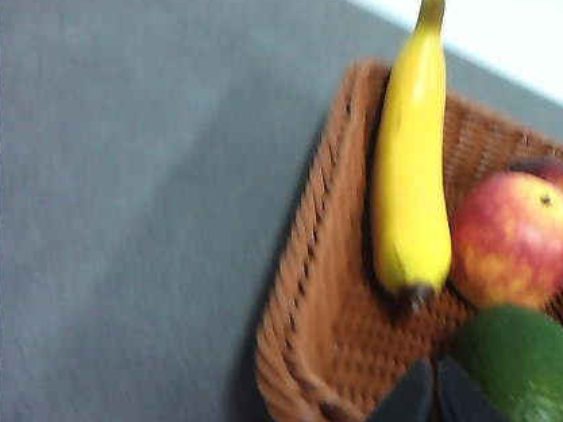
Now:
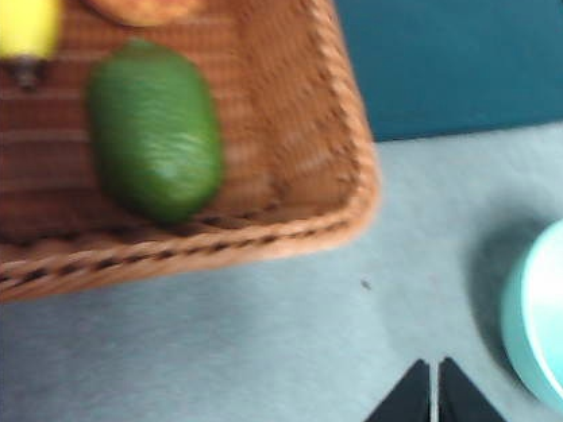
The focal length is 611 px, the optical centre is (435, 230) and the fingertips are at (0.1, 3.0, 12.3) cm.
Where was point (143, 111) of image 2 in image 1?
[532, 349]
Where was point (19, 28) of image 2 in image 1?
[426, 259]
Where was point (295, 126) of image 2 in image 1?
out of view
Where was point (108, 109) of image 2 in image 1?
[496, 340]
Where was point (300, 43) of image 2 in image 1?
out of view
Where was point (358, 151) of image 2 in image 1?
out of view
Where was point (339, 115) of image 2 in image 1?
out of view
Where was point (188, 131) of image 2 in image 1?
out of view
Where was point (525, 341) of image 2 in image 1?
out of view
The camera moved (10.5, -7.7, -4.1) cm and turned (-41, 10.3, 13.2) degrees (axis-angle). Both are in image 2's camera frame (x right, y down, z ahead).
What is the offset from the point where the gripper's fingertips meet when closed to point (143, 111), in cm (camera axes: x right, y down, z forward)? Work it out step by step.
Same point in image 1: (532, 349)
Lens distortion: small
Without the rotation = (532, 349) rotated by (41, -10.3, -13.2) degrees = (394, -134)
Shift in x = 394 − 143 = 251 px
Pixels from centre = 394 − 435 = -41 px
Depth = (focal length × move right − pixels from centre × move ahead) / shift = (611 × 10.5 − (-41) × (-4.1)) / 251 = (6415.5 − 168.1) / 251 = 6247.4 / 251 = 24.9 cm
Right of the camera = (x − centre x) × depth / focal length = (143 − 435) × 24.9 / 611 = -11.9 cm
Down from the camera = (y − centre y) × depth / focal length = (111 − 230) × 24.9 / 611 = -4.8 cm
Offset = (right, down, depth) − fingertips = (-11.9, -4.8, 24.9) − (0.1, 3.0, 12.3) = (-12.0, -7.8, 12.6) cm
Between the fingers? no
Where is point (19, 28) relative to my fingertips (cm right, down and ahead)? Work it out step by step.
Same point in image 1: (426, 259)
Lens distortion: small
Without the rotation = (426, 259) rotated by (41, -10.3, -13.2) degrees = (239, -236)
Shift in y = -236 − 28 = -264 px
Pixels from centre = -236 − 230 = -466 px
Depth = (focal length × move down − pixels from centre × move ahead) / shift = (611 × (-7.7) − (-466) × (-4.1)) / (-264) = (-4704.7 − 1910.6) / (-264) = -6615.3 / (-264) = 25.1 cm
Right of the camera = (x − centre x) × depth / focal length = (19 − 435) × 25.1 / 611 = -17.1 cm
Down from the camera = (y − centre y) × depth / focal length = (28 − 230) × 25.1 / 611 = -8.3 cm
Offset = (right, down, depth) − fingertips = (-17.1, -8.3, 25.1) − (0.1, 3.0, 12.3) = (-17.2, -11.3, 12.8) cm
Between the fingers? no
